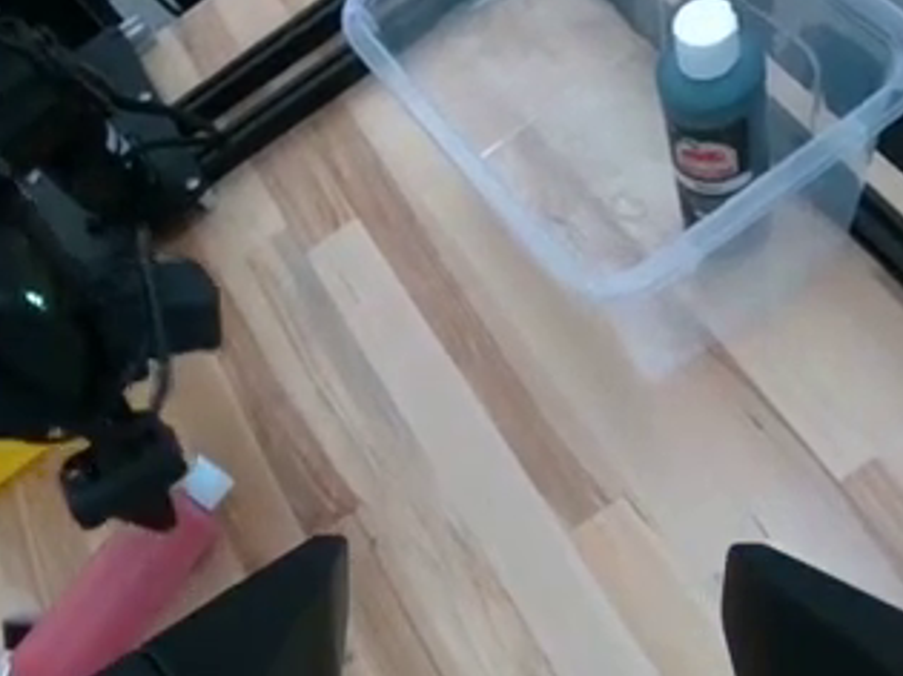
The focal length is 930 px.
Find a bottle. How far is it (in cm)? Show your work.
Pixel: (96, 625)
Opposite edges: (95, 556), (164, 612)
Span in the image = √((164 - 95)² + (612 - 556)²) = 89 px
Actual span ≈ 5.3 cm
Distance from the camera = focal length × actual span / span in the image = 930 × 5.3 / 89 = 55.4 cm
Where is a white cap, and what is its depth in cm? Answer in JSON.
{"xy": [709, 44], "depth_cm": 40.6}
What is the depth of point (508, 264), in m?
0.589
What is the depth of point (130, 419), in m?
0.444
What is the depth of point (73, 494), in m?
0.423
